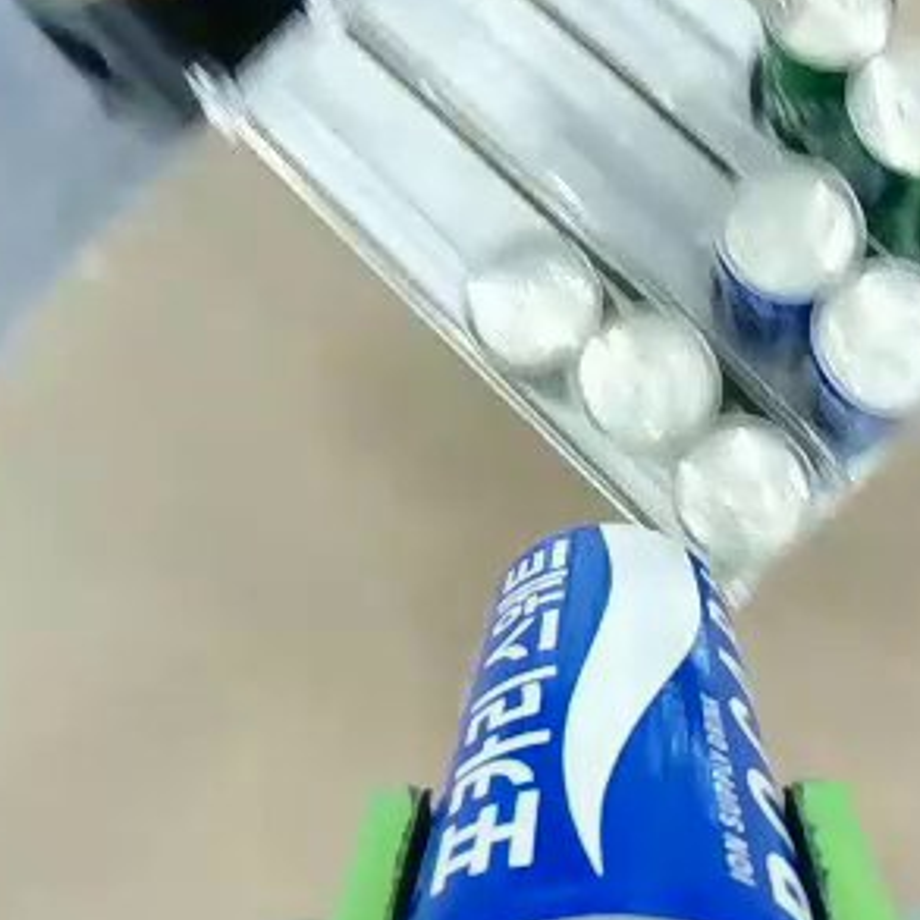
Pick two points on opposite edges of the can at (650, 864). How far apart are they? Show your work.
Real size ≈ 4.1 cm
Edge pixels: (425, 854), (798, 872)
Apparent size = √((798 - 425)² + (872 - 854)²) = 373 px
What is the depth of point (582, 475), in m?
0.511
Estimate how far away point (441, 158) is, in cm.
54.4
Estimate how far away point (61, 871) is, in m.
0.545
